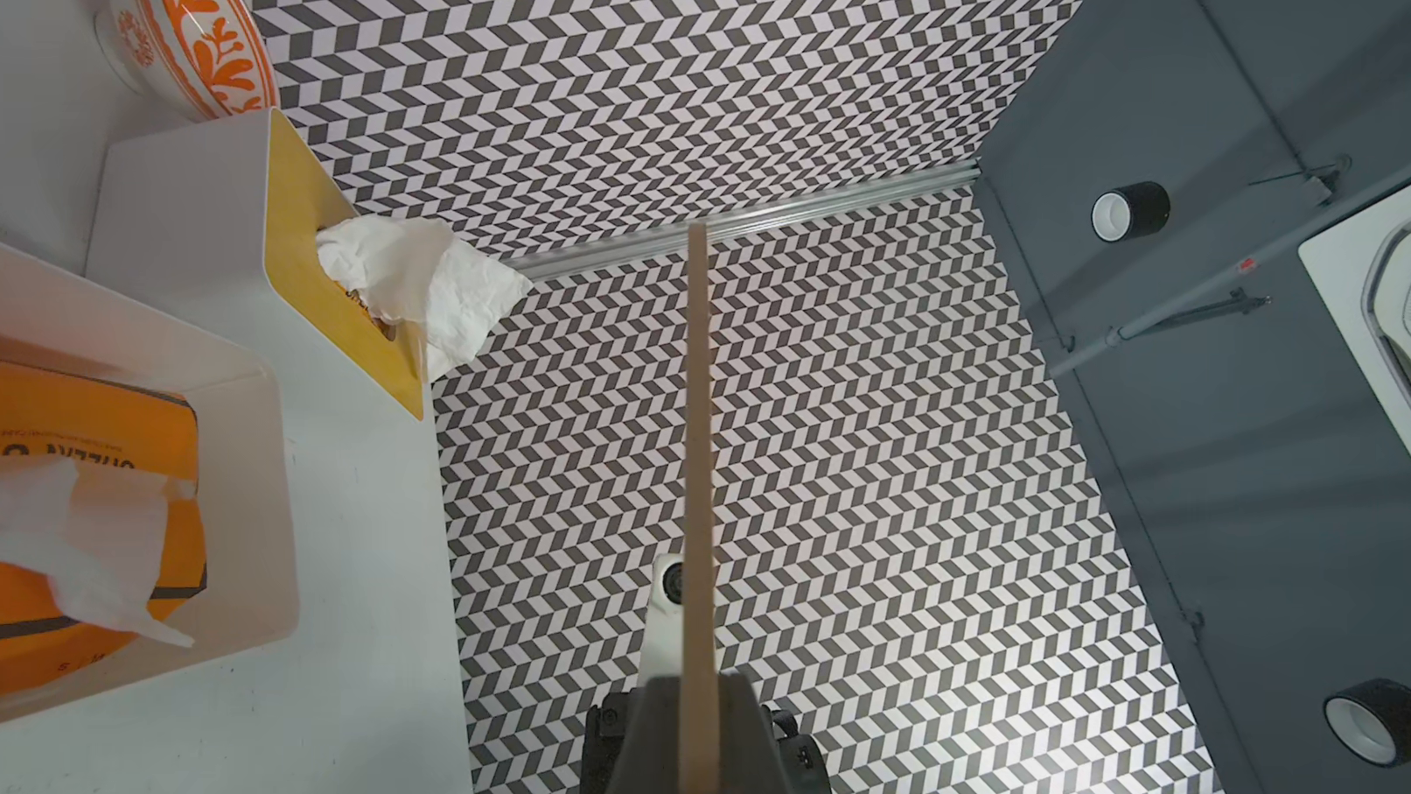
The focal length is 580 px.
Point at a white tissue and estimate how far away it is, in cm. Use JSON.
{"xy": [412, 269], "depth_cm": 42.2}
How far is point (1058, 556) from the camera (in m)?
0.882
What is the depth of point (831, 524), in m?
0.866
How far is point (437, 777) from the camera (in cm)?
61.4
